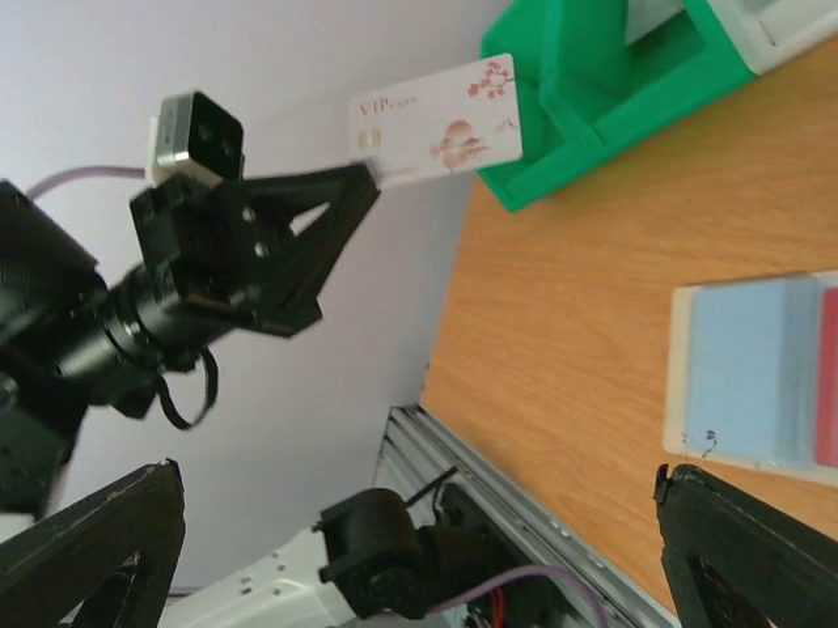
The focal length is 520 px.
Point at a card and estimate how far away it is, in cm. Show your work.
Position in the image: (447, 123)
Edge pixels: (350, 142), (516, 105)
Size in pixels = √((516 − 350)² + (142 − 105)²) = 170 px
Actual size ≈ 8.2 cm
Distance = focal length × actual size / size in pixels = 520 × 8.2 / 170 = 25.1 cm
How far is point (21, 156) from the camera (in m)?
0.537
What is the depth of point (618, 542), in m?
0.342
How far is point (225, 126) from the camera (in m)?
0.294
